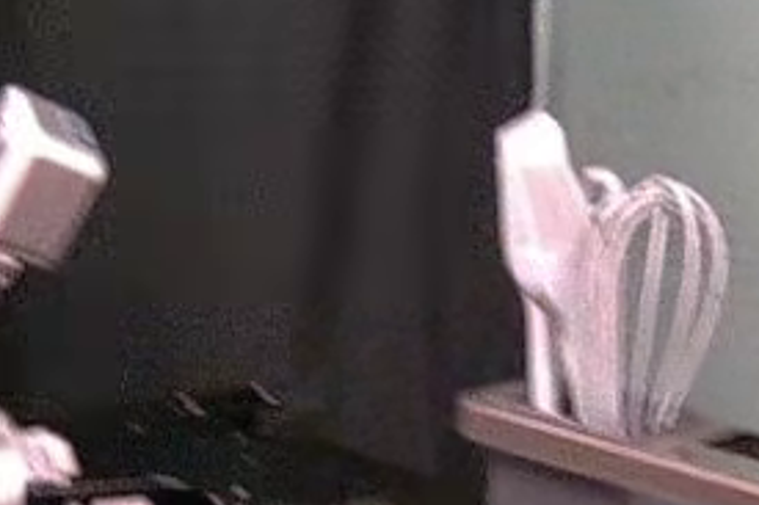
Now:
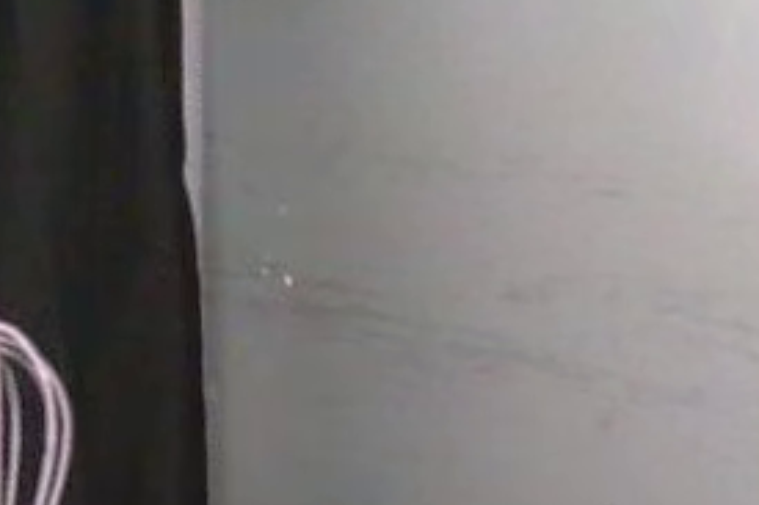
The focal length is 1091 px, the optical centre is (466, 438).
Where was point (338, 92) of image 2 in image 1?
[696, 18]
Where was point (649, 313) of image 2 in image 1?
out of view
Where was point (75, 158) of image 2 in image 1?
[439, 86]
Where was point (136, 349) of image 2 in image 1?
[482, 268]
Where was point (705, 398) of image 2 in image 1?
out of view
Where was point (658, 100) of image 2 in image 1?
out of view
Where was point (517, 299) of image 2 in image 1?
out of view
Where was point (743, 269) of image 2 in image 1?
out of view
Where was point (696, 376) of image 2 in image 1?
out of view
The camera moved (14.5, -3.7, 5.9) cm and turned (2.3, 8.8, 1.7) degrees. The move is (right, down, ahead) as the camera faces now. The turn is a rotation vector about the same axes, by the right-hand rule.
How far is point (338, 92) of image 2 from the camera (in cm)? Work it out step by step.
Same point in image 1: (696, 18)
Lens distortion: small
With the camera's turn undone = (696, 18) rotated by (-2.3, -8.8, -1.7) degrees = (512, 71)
Shift in x = 512 − 338 = 174 px
Pixels from centre = 512 − 466 = 46 px
Depth = (focal length × move right − pixels from centre × move ahead) ÷ shift = (1091 × 14.5 − 46 × 5.9) ÷ 174 = (15819.5 − 271.4) ÷ 174 = 15548.1 ÷ 174 = 89.4 cm
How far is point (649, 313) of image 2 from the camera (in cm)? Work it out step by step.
Same point in image 1: out of view, so can't triangulate
Depth by eye ≈ 77.9 cm
